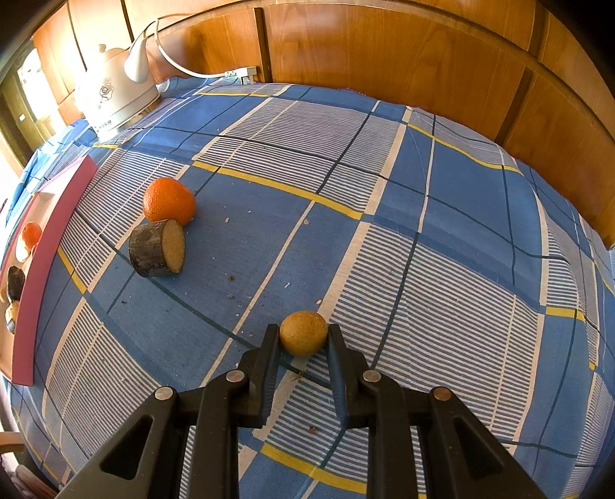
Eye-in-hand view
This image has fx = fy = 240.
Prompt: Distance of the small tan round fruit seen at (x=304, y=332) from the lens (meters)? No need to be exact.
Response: Around 0.11 m

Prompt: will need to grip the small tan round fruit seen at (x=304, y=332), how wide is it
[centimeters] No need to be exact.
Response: Around 2 cm

